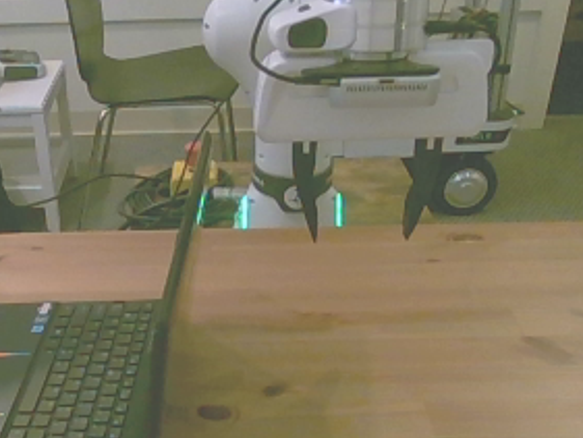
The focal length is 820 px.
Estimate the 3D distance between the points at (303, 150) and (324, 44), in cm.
9.8
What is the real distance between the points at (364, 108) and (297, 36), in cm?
8.9
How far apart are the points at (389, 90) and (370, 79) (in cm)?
1.9
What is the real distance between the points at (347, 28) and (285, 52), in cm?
5.2
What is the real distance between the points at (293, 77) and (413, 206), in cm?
16.5
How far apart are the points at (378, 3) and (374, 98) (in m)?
0.085
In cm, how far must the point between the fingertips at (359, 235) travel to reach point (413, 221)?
5.1
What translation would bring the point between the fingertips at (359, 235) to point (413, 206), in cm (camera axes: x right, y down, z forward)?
4.3, -2.5, -2.6
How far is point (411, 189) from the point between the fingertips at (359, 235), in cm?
6.4
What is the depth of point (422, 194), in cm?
73.5
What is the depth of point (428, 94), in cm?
68.7
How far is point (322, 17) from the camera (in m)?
0.652
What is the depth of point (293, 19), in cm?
67.4
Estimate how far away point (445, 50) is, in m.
0.672
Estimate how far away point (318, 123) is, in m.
0.701
